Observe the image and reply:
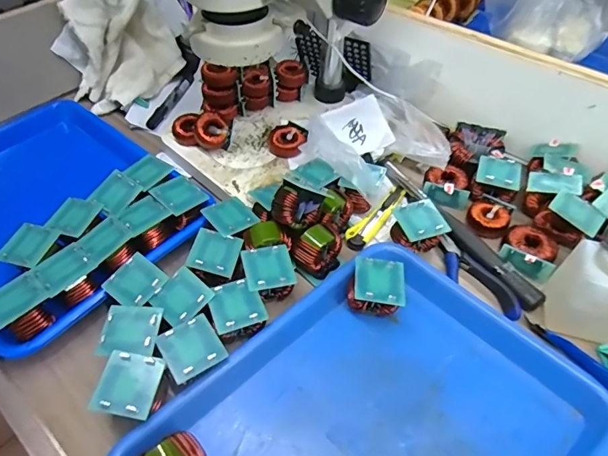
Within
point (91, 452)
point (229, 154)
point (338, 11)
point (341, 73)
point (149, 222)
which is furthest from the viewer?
point (341, 73)

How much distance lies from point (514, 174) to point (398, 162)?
0.452ft

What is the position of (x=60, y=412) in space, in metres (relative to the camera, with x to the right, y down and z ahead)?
(-0.203, 0.154, 0.358)

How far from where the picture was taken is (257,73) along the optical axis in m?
0.591

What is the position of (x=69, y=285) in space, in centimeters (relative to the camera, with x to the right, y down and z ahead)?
(-21.4, 5.3, 39.4)

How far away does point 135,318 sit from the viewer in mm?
368

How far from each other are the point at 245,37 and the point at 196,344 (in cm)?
28.6

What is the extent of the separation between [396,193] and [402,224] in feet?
0.291

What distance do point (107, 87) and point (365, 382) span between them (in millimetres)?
539

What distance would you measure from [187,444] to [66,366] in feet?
0.526

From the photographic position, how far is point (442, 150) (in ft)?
1.702

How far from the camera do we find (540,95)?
518 mm

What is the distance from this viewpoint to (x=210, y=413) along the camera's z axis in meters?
0.359

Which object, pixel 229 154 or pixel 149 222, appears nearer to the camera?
pixel 149 222

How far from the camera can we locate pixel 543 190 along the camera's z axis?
0.487 meters

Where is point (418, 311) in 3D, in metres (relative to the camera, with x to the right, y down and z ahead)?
(0.110, 0.081, 0.428)

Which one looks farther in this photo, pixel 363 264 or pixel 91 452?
pixel 363 264

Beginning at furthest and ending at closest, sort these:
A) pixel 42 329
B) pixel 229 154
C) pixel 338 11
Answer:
pixel 229 154
pixel 338 11
pixel 42 329

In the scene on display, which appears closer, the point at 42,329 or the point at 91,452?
the point at 91,452

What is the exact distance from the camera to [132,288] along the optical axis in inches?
15.86

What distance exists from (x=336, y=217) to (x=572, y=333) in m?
0.246

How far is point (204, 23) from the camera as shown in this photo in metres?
0.408

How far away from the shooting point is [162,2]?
0.649 m
